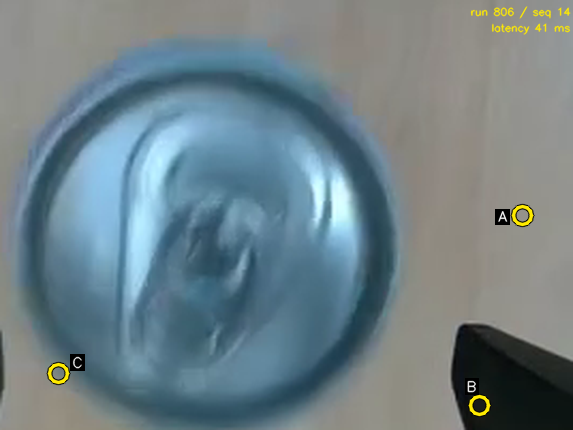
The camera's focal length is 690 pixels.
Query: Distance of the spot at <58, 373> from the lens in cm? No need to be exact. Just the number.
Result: 21
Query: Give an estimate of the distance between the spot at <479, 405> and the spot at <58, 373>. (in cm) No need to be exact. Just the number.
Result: 15
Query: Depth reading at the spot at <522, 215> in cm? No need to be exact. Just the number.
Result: 24
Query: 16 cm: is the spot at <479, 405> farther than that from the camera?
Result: No.
